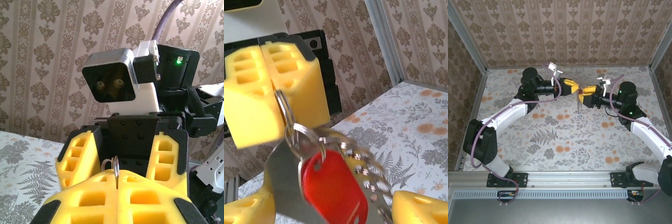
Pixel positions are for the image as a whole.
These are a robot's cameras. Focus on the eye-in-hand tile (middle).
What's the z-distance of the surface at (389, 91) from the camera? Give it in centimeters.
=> 81.8cm.
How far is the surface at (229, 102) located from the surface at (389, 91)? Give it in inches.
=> 30.4in.
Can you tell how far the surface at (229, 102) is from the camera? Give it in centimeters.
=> 9.1cm.
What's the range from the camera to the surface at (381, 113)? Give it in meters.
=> 0.712m.
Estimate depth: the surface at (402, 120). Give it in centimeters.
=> 63.6cm.
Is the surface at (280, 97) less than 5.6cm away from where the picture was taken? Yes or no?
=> No.
